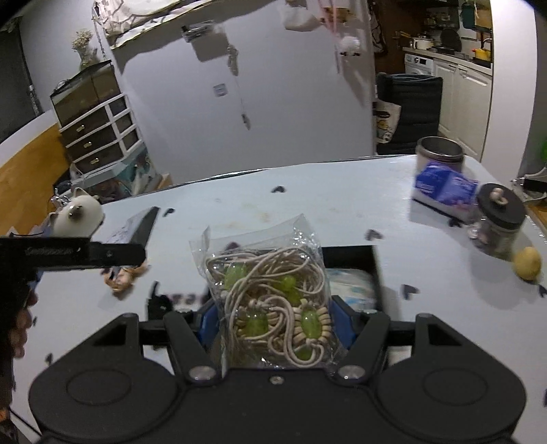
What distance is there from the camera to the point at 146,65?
0.85 metres

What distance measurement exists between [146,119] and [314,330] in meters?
1.31

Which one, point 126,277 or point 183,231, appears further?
point 183,231

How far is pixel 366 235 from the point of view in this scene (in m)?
0.39

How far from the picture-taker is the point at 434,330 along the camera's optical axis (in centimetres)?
7.4

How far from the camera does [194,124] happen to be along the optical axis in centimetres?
108.7

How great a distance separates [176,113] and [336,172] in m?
0.92

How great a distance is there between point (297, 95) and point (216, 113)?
38.2 centimetres

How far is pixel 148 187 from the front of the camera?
45.89 inches

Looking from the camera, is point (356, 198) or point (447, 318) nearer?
point (447, 318)

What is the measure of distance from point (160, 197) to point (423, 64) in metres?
2.72

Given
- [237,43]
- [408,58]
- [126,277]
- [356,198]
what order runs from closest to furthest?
1. [126,277]
2. [356,198]
3. [237,43]
4. [408,58]

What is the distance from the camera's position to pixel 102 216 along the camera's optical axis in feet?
1.95

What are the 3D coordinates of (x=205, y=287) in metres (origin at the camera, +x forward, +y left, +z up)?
(0.376, 0.114, -0.077)

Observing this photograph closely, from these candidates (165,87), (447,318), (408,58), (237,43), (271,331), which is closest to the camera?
(271,331)

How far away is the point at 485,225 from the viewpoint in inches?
11.65

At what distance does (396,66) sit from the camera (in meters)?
2.34

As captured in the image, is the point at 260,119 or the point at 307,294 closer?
the point at 307,294

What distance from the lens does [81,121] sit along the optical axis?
79.2 centimetres

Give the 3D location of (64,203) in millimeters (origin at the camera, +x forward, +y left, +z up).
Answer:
(495, 573, 91)

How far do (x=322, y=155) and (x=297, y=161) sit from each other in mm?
129

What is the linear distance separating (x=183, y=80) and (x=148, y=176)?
525 millimetres

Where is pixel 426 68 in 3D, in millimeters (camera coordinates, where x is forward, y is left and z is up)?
(1799, -1469, 1679)
